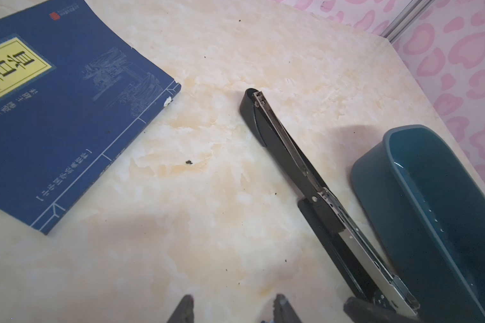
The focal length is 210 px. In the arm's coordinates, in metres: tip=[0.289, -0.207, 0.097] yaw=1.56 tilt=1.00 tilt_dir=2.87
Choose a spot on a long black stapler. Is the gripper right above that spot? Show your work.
Long black stapler: at (375, 284)
Going straight down, the gripper lands at: (187, 307)
Offset right in the picture ≈ 0.201 m
Offset up in the picture ≈ 0.017 m
Picture right, in the arm's axes = (cos(yaw), sin(yaw)) = (cos(1.56), sin(1.56)) = (0.011, 1.000)
Picture up, in the arm's axes = (-sin(yaw), cos(yaw)) = (-1.000, 0.011)
Move = offset right * picture right + offset up * picture up = 0.201 * (0.011, 1.000) + 0.017 * (-1.000, 0.011) = (-0.015, 0.201) m
New position = tip + move = (0.289, -0.207) + (-0.015, 0.201) = (0.274, -0.006) m
Distance to move = sqrt((-0.015)^2 + 0.201^2) = 0.202 m
Lined up (within 0.02 m)? 0.202 >= 0.02, so no
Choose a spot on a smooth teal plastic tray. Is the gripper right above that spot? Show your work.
Smooth teal plastic tray: at (435, 196)
Going straight down, the gripper lands at: (187, 307)
Offset right in the picture ≈ 0.374 m
Offset up in the picture ≈ 0.139 m
Picture right, in the arm's axes = (cos(yaw), sin(yaw)) = (cos(1.56), sin(1.56)) = (0.011, 1.000)
Picture up, in the arm's axes = (-sin(yaw), cos(yaw)) = (-1.000, 0.011)
Move = offset right * picture right + offset up * picture up = 0.374 * (0.011, 1.000) + 0.139 * (-1.000, 0.011) = (-0.135, 0.376) m
New position = tip + move = (0.289, -0.207) + (-0.135, 0.376) = (0.154, 0.169) m
Distance to move = sqrt((-0.135)^2 + 0.376^2) = 0.400 m
Lined up (within 0.02 m)? 0.400 >= 0.02, so no
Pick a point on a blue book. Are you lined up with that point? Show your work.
Blue book: at (48, 93)
Going straight down, the gripper lands at: (187, 307)
Offset right in the picture ≈ -0.134 m
Offset up in the picture ≈ 0.149 m
Picture right, in the arm's axes = (cos(yaw), sin(yaw)) = (cos(1.56), sin(1.56)) = (0.011, 1.000)
Picture up, in the arm's axes = (-sin(yaw), cos(yaw)) = (-1.000, 0.011)
Move = offset right * picture right + offset up * picture up = -0.134 * (0.011, 1.000) + 0.149 * (-1.000, 0.011) = (-0.150, -0.132) m
New position = tip + move = (0.289, -0.207) + (-0.150, -0.132) = (0.139, -0.339) m
Distance to move = sqrt((-0.150)^2 + (-0.132)^2) = 0.200 m
Lined up (within 0.02 m)? 0.200 >= 0.02, so no
